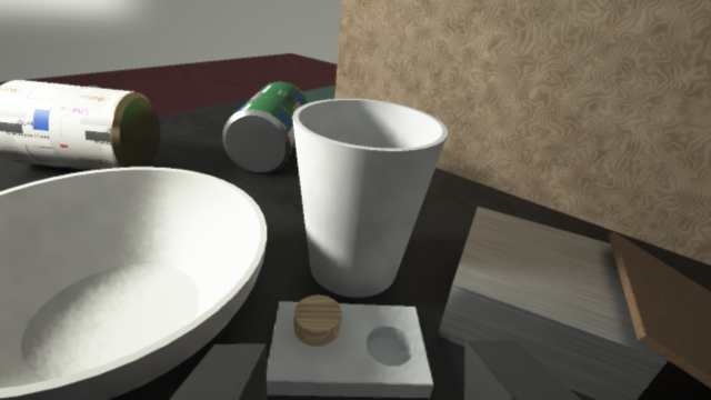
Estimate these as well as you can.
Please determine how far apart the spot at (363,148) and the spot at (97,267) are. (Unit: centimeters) 18.9
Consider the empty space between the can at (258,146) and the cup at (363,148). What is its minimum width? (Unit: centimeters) 10.6
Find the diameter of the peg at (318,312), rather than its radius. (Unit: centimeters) 2.5
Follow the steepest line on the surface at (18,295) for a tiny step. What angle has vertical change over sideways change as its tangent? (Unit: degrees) 39
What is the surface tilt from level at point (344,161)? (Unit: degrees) 83
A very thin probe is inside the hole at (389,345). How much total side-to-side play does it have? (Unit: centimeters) 2.5
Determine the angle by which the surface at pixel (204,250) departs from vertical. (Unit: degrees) 49
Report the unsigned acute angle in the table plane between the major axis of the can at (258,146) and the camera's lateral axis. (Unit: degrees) 87
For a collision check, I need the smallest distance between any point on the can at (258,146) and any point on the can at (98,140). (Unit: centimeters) 6.8
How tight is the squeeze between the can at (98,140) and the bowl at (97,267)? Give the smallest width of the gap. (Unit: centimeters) 7.6
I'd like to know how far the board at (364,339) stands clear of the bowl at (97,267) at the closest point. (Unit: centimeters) 2.3
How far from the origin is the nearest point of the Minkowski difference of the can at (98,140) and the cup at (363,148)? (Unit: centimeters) 18.0
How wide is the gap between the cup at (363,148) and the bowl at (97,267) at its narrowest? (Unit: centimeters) 2.5
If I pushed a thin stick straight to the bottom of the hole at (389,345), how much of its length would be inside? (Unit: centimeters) 0.9
